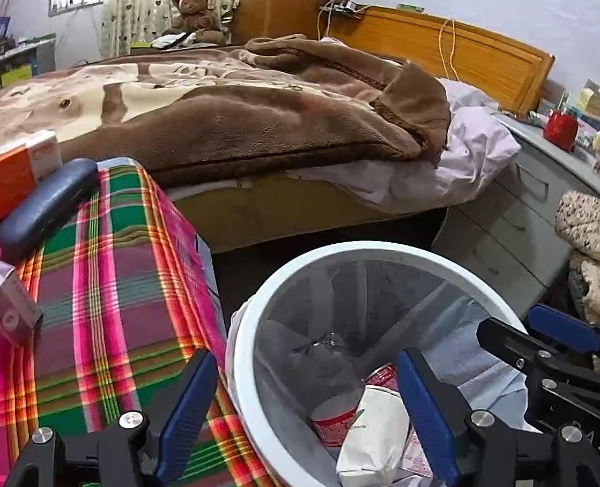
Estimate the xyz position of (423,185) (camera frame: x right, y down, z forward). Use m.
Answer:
(0.261, -0.127, 0.661)

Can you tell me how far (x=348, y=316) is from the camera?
1.081 feet

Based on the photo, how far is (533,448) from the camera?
0.184 ft

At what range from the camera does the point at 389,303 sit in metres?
0.32

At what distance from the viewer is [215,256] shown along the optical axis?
0.68 metres

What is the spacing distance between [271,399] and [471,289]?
20.0cm

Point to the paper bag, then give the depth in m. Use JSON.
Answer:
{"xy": [372, 433], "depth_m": 0.217}

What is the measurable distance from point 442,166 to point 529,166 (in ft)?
0.73

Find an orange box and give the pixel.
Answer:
(8, 175)

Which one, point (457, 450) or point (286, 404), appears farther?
point (286, 404)

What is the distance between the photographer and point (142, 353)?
18.4 centimetres

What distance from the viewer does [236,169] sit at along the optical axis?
1.921 ft

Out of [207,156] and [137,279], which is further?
[207,156]

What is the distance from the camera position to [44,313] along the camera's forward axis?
0.625 feet

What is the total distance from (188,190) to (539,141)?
2.486ft

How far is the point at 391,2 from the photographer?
138.4 centimetres

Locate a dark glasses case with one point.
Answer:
(45, 208)

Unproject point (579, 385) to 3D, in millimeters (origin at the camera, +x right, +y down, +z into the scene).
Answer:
(117, 57, 91)

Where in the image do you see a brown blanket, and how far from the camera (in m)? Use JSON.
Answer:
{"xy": [217, 117], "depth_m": 0.569}

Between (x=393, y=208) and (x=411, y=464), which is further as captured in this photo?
(x=393, y=208)

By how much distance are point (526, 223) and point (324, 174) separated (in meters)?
0.50

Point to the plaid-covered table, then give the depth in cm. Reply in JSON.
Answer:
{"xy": [110, 299], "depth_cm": 21.2}
